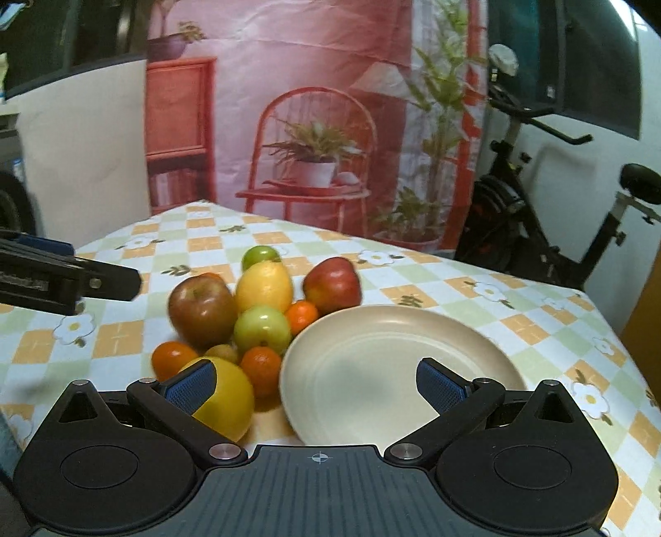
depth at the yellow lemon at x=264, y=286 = 26.9 centimetres.
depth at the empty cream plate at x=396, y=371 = 24.6 centimetres.
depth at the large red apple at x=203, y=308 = 23.1 centimetres.
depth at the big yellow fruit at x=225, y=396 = 16.4 centimetres.
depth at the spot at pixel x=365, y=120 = 89.9 centimetres.
